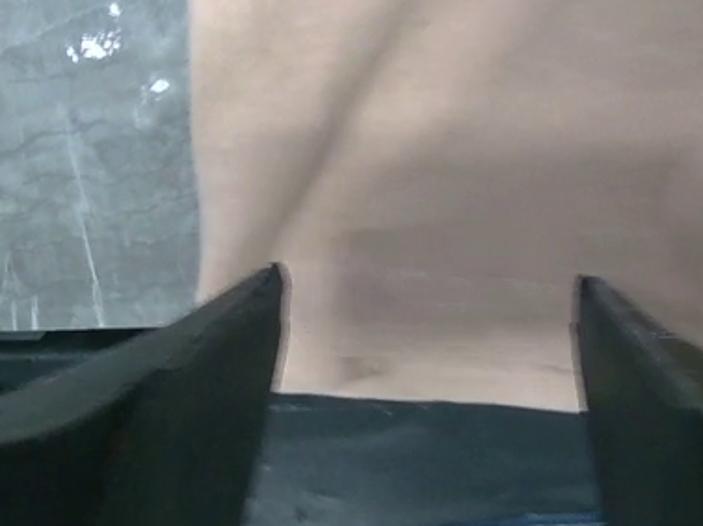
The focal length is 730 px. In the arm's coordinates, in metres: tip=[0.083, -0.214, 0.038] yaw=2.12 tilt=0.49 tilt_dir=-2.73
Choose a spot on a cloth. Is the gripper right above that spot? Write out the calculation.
Cloth: pixel (685, 28)
Where the gripper would land: (424, 226)
Gap right in the picture ~ 0.058 m
Gap up in the picture ~ 0.048 m
Picture right, in the arm's axes = (cos(yaw), sin(yaw)) = (cos(2.12), sin(2.12)) = (-0.522, 0.853)
Picture up, in the arm's axes = (-sin(yaw), cos(yaw)) = (-0.853, -0.522)
Move = gap right * picture right + gap up * picture up = 0.058 * (-0.522, 0.853) + 0.048 * (-0.853, -0.522) = (-0.071, 0.024) m
Target = tip + move = (0.083, -0.214) + (-0.071, 0.024) = (0.012, -0.190) m
Distance to move = sqrt((-0.071)**2 + 0.024**2) = 0.075 m
Lined up (within 0.02 m)? 0.075 >= 0.02, so no
